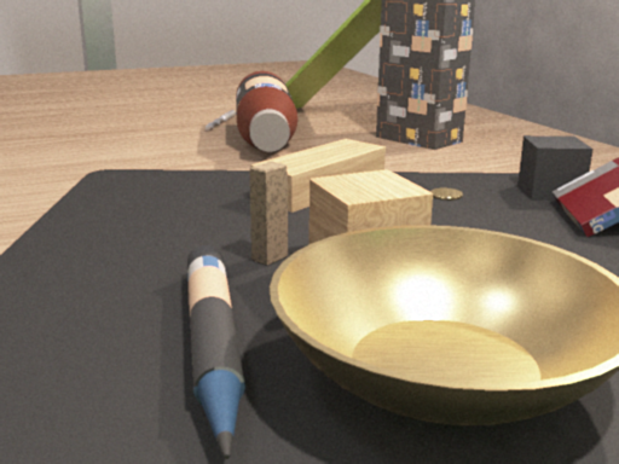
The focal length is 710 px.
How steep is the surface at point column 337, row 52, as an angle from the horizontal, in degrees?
40°
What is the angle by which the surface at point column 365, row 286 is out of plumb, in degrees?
43°
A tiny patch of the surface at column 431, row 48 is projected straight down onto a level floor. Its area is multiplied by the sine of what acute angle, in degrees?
0°
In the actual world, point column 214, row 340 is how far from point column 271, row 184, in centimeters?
11.3 cm
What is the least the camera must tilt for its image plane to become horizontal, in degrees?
69°
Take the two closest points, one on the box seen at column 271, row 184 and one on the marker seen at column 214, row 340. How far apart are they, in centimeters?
2.3 cm
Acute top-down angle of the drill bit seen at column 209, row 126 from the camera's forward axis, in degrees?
12°
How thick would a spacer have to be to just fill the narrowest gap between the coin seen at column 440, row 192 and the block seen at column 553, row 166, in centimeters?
4.4 cm
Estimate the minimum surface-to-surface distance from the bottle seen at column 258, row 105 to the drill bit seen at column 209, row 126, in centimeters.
1.7 cm
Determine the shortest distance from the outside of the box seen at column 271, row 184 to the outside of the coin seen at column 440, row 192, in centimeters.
13.9 cm
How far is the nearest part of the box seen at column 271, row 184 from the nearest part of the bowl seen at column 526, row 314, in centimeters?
5.7 cm
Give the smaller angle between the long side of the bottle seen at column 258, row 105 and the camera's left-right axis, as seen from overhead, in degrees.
84°
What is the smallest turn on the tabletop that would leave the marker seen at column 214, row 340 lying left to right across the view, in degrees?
80°
